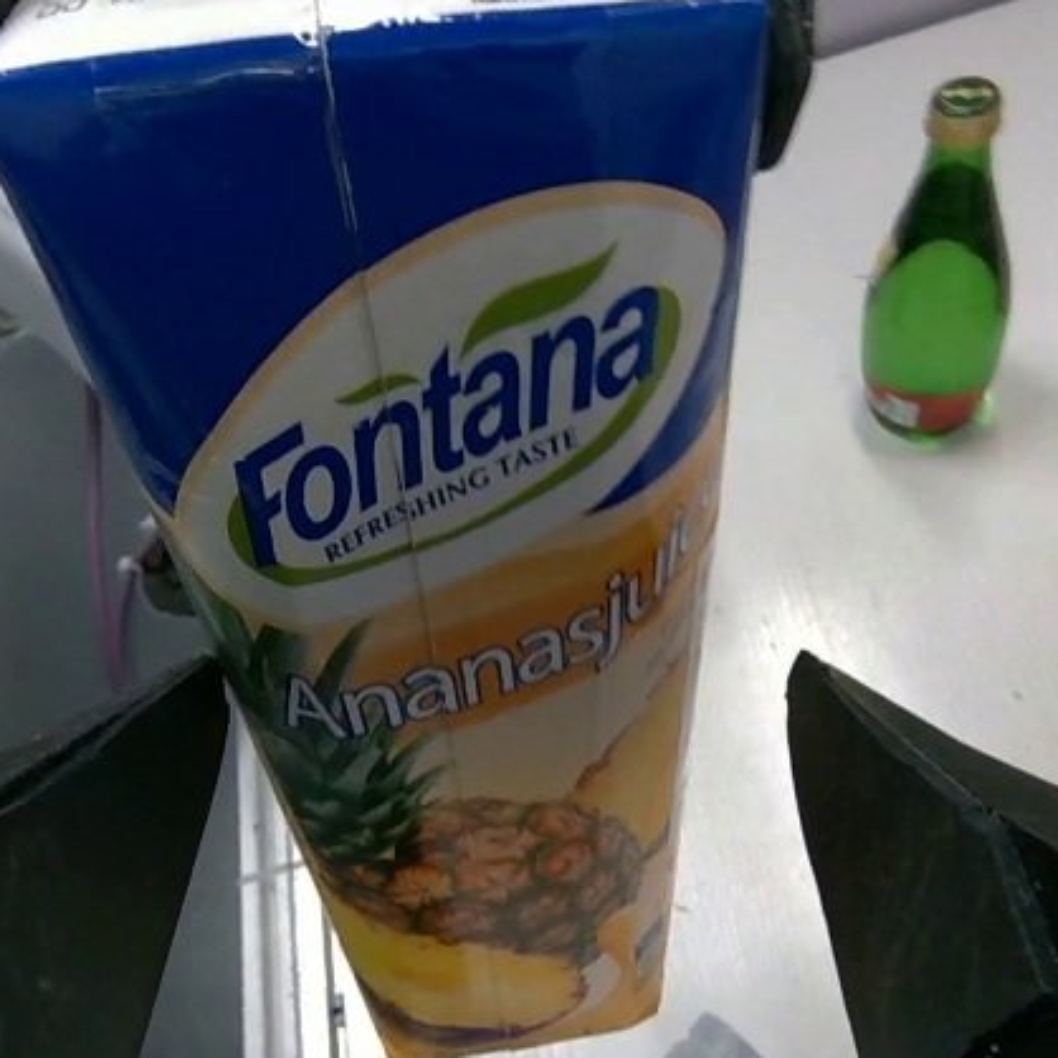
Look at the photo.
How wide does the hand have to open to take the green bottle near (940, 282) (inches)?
Approximately 2.1 inches.
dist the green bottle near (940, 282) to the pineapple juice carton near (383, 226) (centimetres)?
About 42.0 centimetres, straight-line.
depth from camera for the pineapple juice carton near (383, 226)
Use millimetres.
Looks like 89 millimetres.
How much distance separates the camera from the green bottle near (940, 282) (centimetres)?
It's roughly 44.8 centimetres from the lens.
